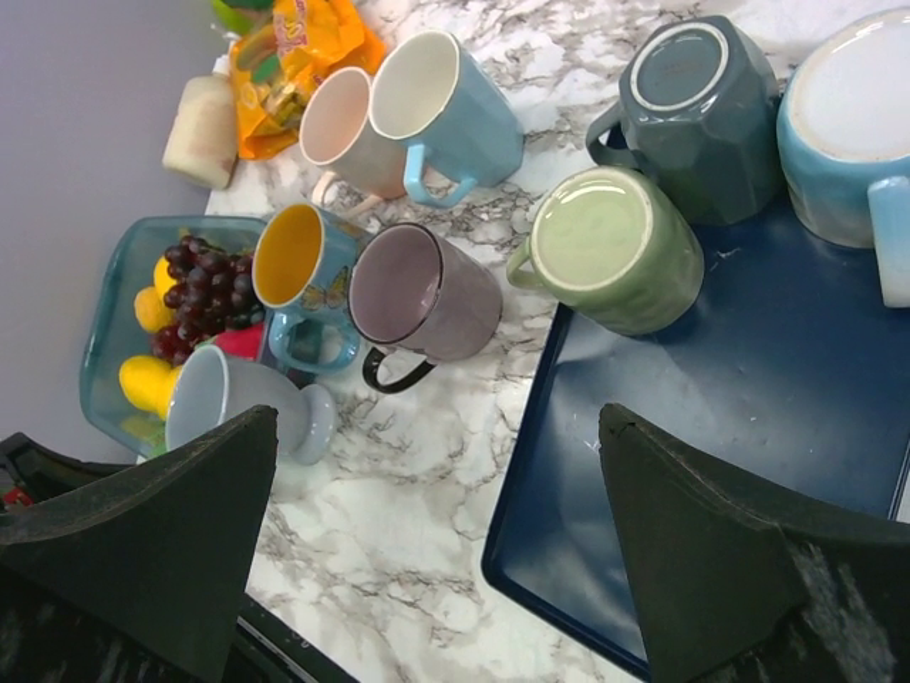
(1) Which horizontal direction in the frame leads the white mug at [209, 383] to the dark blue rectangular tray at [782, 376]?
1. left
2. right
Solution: 2.
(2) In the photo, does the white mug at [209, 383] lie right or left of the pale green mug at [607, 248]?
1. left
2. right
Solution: 1.
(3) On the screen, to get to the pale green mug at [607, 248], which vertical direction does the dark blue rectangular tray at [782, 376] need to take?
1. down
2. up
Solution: 2.
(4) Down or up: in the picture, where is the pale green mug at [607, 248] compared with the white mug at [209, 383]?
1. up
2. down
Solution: 1.
